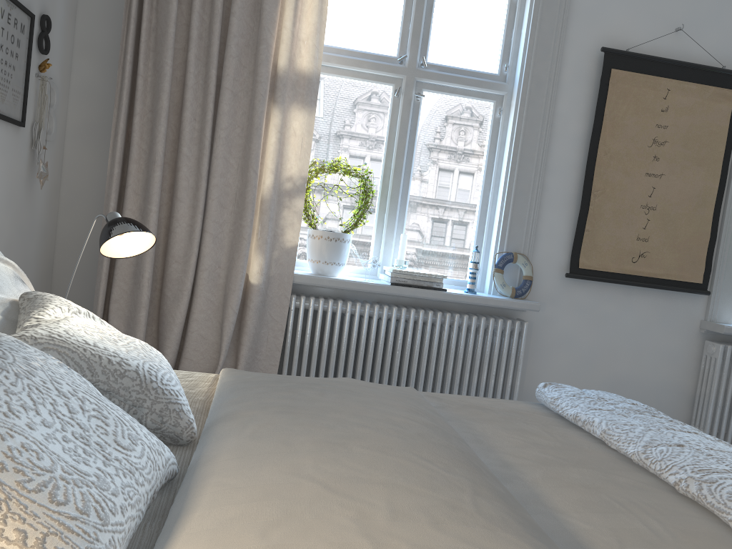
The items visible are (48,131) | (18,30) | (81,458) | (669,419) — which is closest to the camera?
(81,458)

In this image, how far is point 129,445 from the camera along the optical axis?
2.73 ft

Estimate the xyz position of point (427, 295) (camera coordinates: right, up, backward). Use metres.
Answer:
(0.29, -0.04, -2.94)

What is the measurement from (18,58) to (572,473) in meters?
2.30

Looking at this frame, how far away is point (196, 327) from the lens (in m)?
2.72

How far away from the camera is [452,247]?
3.26 m

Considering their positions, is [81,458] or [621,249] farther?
[621,249]

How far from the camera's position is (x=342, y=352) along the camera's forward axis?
117 inches

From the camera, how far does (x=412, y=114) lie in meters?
3.14

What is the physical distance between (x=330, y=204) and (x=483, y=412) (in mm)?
1754

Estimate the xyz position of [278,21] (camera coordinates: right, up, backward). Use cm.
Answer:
(-38, 115, -276)

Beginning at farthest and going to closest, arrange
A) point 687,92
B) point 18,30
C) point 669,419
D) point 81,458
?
point 687,92, point 18,30, point 669,419, point 81,458

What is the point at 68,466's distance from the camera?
0.69 meters

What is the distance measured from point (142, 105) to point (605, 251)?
2288mm

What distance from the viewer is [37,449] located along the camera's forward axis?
673mm

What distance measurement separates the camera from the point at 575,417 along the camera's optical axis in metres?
1.57

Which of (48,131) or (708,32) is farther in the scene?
(708,32)

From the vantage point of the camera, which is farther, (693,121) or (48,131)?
(693,121)

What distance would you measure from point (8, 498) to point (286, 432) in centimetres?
53

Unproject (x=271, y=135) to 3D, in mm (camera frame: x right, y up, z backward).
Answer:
(-403, 646, -2719)

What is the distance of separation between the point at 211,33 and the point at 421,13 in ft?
3.41

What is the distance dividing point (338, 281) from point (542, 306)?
1082 millimetres

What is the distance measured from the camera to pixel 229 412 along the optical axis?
122 cm
